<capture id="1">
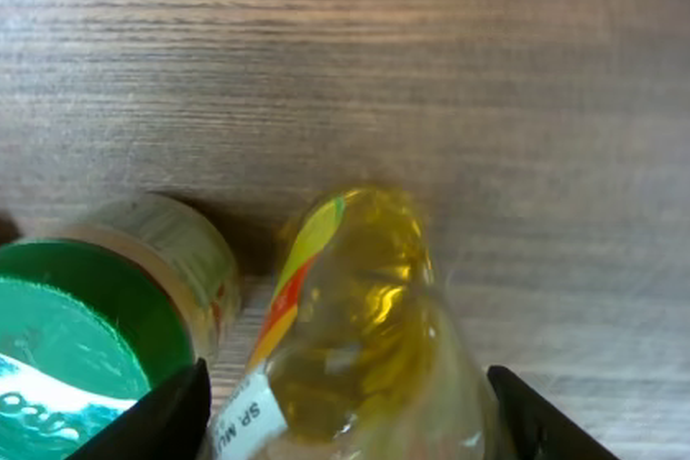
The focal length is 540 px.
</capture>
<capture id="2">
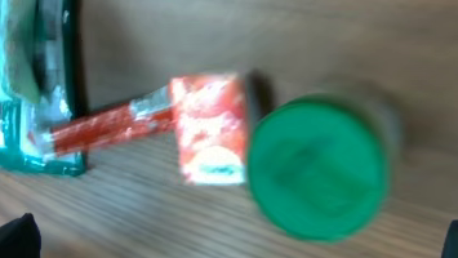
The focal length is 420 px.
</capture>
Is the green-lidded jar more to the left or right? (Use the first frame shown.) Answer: left
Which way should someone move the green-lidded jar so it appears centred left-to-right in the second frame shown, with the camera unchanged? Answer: left
